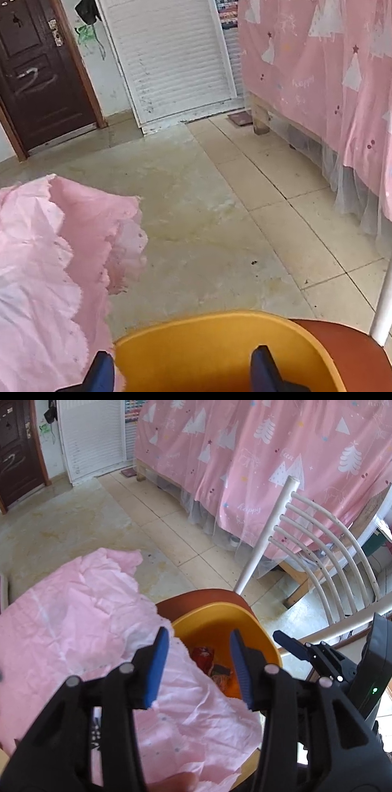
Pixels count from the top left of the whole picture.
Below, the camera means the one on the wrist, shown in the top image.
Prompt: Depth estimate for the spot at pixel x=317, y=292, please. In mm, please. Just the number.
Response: 1043

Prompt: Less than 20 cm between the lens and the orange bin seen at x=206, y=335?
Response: nope

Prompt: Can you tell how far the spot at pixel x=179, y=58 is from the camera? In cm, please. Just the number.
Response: 235.3

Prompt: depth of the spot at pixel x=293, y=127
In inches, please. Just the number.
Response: 68.3

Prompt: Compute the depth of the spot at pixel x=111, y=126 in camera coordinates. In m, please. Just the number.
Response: 2.953

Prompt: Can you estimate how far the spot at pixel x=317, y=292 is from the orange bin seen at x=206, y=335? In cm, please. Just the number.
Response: 87.7

